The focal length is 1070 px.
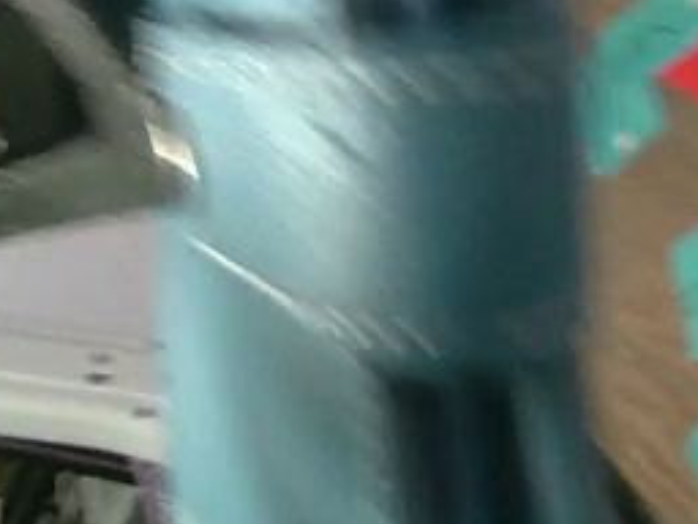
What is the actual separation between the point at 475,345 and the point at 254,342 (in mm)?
30

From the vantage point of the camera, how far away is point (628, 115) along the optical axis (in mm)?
569

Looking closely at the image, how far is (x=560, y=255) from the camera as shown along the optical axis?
6.9 centimetres

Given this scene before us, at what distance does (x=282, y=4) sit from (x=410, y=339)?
25 millimetres

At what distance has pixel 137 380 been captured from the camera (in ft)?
1.72

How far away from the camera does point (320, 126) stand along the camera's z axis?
0.235 feet

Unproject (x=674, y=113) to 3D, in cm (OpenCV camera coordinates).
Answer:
(16.8, -7.6, 53.5)

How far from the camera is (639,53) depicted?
1.891 ft

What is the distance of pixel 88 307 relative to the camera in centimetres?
86.0

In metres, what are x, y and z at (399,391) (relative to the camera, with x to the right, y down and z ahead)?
(0.004, 0.009, 0.075)

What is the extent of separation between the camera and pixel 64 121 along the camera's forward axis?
163 millimetres

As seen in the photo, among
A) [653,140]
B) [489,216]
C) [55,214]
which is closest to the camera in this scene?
[489,216]

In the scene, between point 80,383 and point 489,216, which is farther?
point 80,383

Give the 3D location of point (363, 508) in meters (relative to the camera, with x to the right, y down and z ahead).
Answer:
(0.001, 0.018, 0.082)

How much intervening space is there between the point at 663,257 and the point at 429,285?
18.56 inches

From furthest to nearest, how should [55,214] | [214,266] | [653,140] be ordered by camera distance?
[653,140] → [55,214] → [214,266]

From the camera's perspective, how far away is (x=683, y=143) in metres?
0.53

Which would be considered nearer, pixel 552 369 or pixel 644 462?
pixel 552 369

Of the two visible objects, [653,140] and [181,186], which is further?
[653,140]

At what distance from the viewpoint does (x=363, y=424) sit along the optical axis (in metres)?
0.08

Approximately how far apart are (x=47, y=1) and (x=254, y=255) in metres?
0.06
